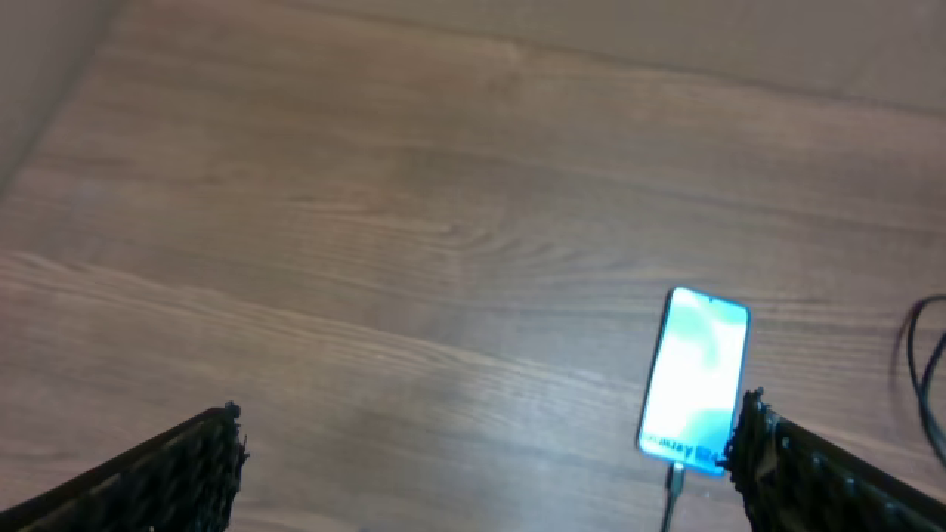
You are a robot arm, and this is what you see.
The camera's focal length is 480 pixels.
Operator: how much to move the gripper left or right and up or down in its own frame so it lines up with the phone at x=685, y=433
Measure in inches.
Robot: right 7.2 inches / down 9.4 inches
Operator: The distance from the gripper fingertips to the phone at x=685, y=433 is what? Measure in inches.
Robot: 15.1 inches
